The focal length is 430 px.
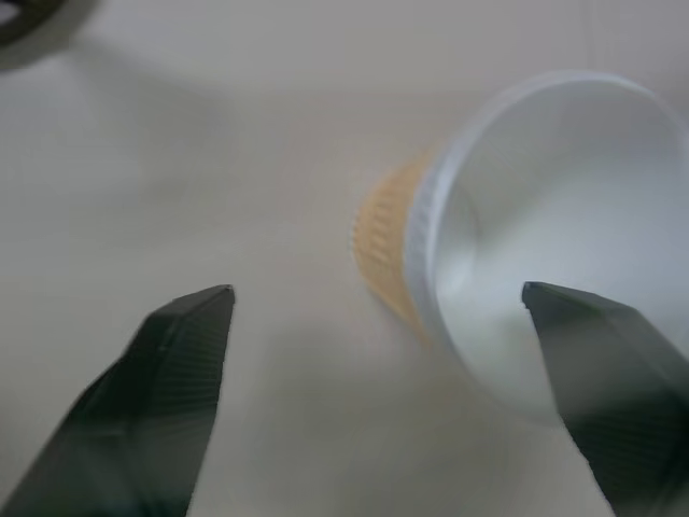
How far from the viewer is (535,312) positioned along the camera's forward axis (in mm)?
97

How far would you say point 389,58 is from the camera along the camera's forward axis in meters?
0.170

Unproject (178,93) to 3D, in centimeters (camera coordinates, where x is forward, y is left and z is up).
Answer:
(14.7, 5.6, 5.8)

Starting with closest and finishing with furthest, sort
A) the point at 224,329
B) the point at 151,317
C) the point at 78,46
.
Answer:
the point at 151,317 < the point at 224,329 < the point at 78,46

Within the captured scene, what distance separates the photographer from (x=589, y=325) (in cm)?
7.6

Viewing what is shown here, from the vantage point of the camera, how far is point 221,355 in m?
0.091

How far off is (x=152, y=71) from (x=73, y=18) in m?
0.027

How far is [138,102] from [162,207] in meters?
0.036

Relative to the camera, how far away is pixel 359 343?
0.173 meters

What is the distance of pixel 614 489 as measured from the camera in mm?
70

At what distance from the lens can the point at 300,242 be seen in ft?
0.537

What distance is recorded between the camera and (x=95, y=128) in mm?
141

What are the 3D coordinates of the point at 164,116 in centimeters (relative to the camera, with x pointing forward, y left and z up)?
(14.6, 6.1, 4.9)

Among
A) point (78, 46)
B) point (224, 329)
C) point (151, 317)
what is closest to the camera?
point (151, 317)

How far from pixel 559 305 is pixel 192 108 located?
0.131 metres

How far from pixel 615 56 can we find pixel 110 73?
227mm

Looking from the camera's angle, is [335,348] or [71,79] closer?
[71,79]

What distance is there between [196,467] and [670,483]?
0.076 metres

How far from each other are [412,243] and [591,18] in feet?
0.608

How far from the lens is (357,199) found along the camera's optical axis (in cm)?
17.0

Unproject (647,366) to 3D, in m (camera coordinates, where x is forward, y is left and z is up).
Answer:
(0.063, -0.046, -0.016)

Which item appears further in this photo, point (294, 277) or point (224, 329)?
point (294, 277)

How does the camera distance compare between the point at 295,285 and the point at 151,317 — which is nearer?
the point at 151,317
